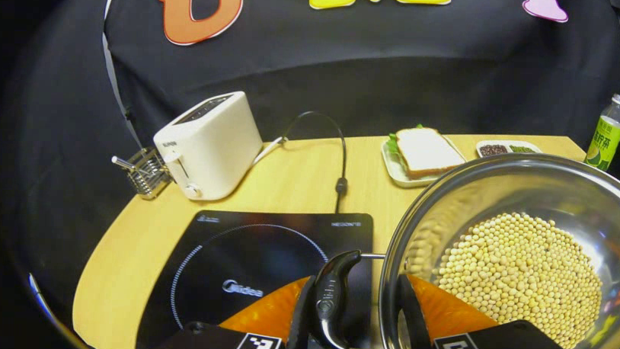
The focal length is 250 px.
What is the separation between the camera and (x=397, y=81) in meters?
0.49

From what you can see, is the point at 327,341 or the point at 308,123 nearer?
the point at 327,341

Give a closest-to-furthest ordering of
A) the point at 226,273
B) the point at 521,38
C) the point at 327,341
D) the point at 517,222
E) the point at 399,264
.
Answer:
the point at 327,341
the point at 399,264
the point at 517,222
the point at 226,273
the point at 521,38

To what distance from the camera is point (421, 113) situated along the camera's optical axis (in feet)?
1.73

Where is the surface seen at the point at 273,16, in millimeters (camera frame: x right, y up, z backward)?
(-114, 413, -455)

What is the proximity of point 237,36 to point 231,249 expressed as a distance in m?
0.54

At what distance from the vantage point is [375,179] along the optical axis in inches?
15.01

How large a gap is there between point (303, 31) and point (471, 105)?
0.45 metres

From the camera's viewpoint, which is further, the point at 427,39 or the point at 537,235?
the point at 427,39

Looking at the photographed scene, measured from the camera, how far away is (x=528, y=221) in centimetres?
14.9

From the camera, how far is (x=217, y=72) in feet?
1.83

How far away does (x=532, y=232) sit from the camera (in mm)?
142

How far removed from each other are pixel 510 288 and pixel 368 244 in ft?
0.47

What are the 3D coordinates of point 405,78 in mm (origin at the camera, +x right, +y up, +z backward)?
(207, 251, -483)

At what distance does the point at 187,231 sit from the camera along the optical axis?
0.30m

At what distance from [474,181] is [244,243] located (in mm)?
245

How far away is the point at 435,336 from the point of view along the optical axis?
62 millimetres

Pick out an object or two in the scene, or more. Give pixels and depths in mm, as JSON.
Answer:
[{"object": "black induction cooktop", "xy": [239, 263], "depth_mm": 241}, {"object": "white toaster", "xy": [209, 141], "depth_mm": 378}, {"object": "steel pot", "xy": [483, 190], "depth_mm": 159}, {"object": "sandwich plate", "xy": [425, 155], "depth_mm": 351}, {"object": "black handle", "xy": [330, 297], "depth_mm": 111}]
